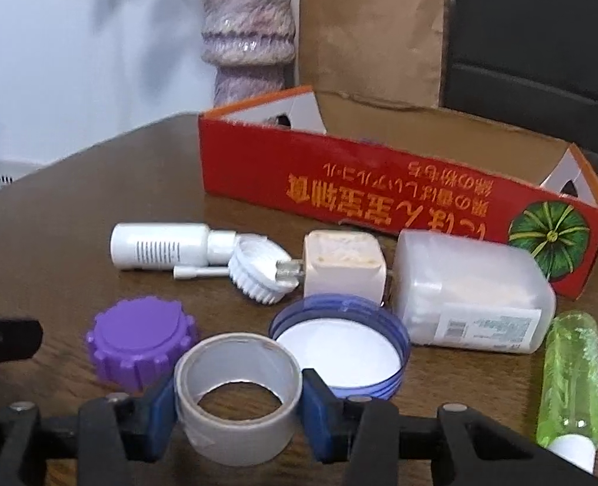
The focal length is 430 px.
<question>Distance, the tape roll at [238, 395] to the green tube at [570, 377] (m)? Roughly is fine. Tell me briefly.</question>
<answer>distance from the tape roll at [238, 395] to the green tube at [570, 377] is roughly 0.16m</answer>
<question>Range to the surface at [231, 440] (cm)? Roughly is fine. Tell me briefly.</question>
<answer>From the viewpoint of this photo, the surface at [231, 440] is 11cm away.</answer>
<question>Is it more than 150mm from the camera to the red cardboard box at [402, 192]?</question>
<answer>yes</answer>
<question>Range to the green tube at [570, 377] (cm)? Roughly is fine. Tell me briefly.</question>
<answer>Looking through the camera, the green tube at [570, 377] is about 17cm away.</answer>
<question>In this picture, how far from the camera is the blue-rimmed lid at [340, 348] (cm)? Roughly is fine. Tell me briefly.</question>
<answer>Along the camera's viewing axis, the blue-rimmed lid at [340, 348] is 21cm out.</answer>
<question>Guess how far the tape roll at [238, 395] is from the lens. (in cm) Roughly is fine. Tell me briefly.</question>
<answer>The tape roll at [238, 395] sits 18cm from the camera.</answer>
